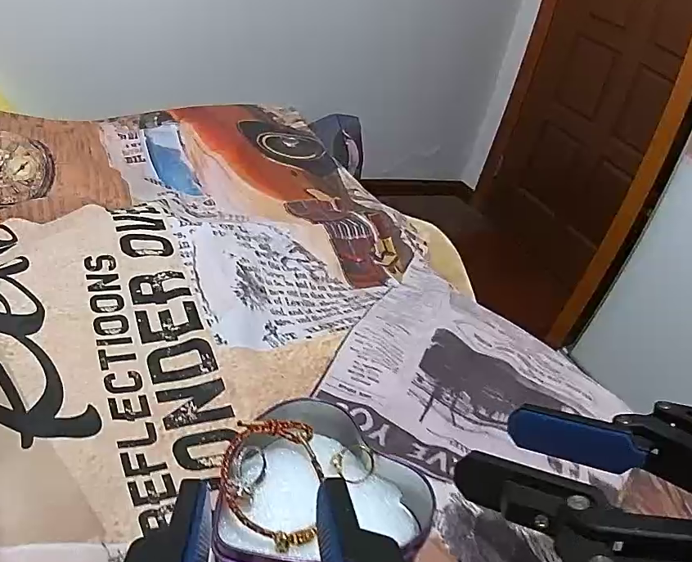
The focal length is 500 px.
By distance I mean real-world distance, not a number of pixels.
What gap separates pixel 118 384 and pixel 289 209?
0.395 metres

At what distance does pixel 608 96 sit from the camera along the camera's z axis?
5.484ft

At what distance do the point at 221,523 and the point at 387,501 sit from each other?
0.082 meters

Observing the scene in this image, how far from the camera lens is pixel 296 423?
0.240 meters

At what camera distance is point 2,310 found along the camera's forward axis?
26.8cm

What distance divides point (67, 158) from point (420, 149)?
5.737 feet

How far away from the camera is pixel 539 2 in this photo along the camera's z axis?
1816mm

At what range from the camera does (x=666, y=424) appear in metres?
0.162

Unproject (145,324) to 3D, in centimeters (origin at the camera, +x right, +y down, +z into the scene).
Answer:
(-12.8, 2.6, 30.4)

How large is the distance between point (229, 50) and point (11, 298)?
4.313 ft

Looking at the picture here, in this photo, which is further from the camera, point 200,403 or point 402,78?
point 402,78

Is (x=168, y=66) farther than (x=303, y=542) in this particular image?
Yes

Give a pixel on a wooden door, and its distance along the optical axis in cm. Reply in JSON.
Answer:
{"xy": [617, 46], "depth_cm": 159.3}

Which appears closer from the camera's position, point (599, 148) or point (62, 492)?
point (62, 492)

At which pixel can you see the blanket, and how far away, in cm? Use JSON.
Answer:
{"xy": [69, 349], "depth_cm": 26.8}

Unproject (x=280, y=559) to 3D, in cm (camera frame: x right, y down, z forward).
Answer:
(-2.3, 10.7, 17.2)

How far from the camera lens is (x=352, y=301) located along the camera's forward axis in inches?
16.20

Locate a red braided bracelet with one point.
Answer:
[265,431]

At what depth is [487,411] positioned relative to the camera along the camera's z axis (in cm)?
32.6

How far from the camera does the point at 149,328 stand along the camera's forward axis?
30.4 cm
